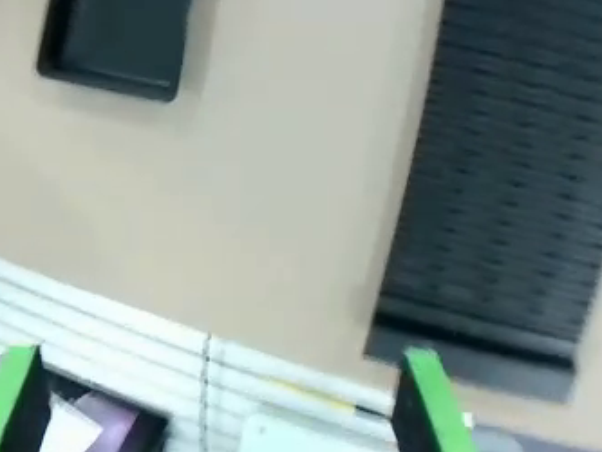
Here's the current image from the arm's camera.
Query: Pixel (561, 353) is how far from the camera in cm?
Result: 51 cm
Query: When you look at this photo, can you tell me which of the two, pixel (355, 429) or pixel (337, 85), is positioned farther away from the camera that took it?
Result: Pixel (355, 429)
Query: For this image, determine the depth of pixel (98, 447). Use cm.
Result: 72 cm
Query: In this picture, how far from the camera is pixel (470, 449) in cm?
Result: 11 cm
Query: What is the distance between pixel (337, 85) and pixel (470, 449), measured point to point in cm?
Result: 45 cm
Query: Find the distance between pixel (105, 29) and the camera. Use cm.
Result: 55 cm
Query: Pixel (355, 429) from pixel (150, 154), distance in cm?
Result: 39 cm
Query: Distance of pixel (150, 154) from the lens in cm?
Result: 56 cm
